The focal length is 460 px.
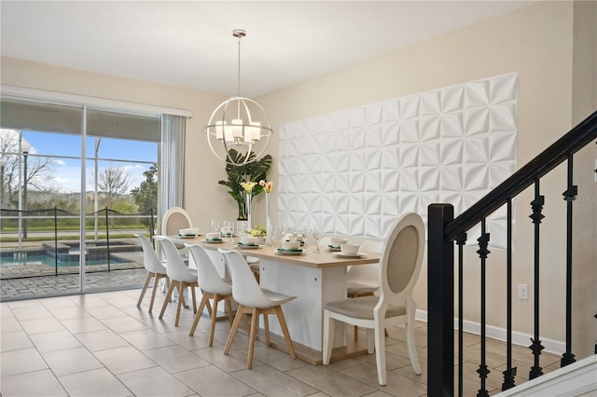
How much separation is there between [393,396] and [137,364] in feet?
5.76

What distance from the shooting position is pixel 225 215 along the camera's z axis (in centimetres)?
714

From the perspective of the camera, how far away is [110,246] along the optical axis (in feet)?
20.0

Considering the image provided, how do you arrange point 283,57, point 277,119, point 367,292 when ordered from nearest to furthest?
point 367,292 < point 283,57 < point 277,119

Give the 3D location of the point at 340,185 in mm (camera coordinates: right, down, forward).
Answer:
(501, -152, 5535)

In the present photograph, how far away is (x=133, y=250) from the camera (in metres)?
6.29

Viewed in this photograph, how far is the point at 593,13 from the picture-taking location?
10.7 feet

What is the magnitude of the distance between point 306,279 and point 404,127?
2.12 metres

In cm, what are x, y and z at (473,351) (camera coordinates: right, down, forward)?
(136, 119, 357)

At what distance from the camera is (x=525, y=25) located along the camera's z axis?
383cm

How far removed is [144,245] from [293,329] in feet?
6.92

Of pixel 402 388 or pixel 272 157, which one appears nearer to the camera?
pixel 402 388

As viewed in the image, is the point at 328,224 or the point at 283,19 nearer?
the point at 283,19

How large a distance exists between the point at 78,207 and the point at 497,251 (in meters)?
4.90

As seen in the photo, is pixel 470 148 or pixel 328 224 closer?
pixel 470 148

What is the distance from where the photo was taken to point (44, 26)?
4.34 metres

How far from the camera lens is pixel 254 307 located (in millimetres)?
3266

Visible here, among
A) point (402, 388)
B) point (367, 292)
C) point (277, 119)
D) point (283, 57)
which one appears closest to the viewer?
point (402, 388)

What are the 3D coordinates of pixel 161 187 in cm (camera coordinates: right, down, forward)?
(-194, -15, 652)

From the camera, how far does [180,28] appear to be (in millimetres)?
4336

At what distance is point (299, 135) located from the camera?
20.4 ft

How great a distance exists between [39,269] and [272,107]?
12.3 feet

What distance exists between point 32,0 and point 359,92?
3325 mm
